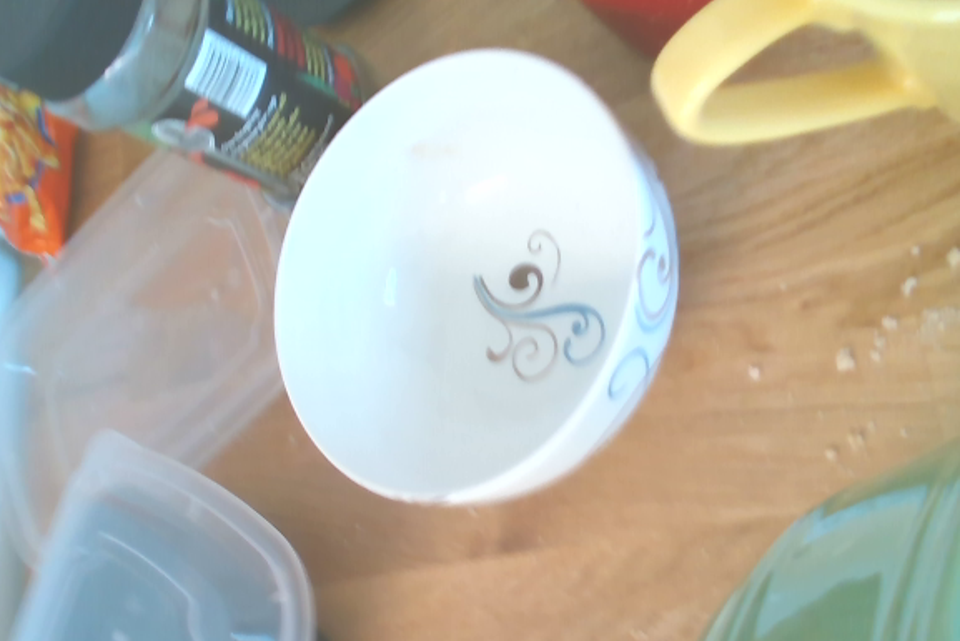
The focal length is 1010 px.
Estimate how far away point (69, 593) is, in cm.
40.4
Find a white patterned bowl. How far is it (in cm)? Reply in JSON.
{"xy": [470, 277], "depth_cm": 36.7}
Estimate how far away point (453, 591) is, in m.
0.36
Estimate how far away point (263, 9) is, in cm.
34.7
